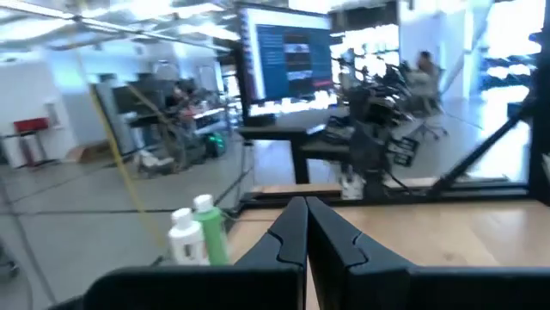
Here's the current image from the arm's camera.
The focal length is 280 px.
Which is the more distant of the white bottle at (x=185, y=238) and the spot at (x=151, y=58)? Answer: The spot at (x=151, y=58).
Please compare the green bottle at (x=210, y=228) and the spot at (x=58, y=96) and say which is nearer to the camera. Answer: The green bottle at (x=210, y=228).
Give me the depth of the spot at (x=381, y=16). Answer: 455 cm.
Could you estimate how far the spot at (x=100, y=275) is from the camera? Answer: 196 cm.
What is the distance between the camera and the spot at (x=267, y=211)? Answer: 77 cm.
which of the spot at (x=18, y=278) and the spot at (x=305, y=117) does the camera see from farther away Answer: The spot at (x=18, y=278).
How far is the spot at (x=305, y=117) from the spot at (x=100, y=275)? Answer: 182 cm.
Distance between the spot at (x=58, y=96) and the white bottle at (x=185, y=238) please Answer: 575 cm.
